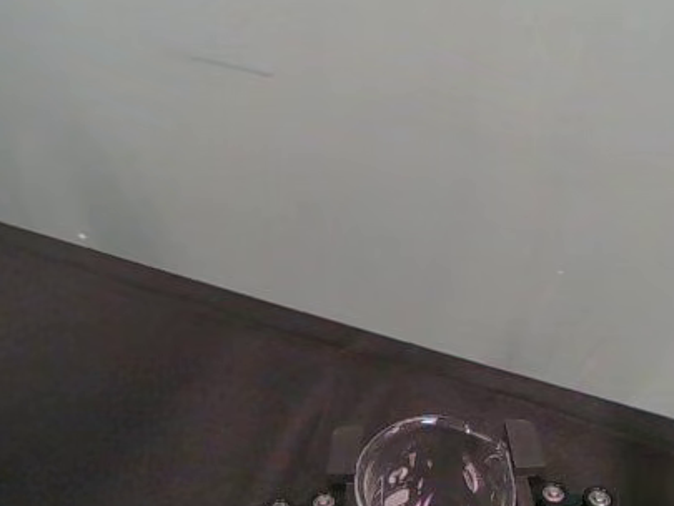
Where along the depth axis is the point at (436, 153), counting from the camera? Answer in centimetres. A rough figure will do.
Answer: Approx. 65 cm.
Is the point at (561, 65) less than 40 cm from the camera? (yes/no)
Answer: No.
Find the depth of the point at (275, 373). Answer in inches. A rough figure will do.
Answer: Approx. 12 in.
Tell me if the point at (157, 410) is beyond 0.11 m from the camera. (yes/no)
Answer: Yes.
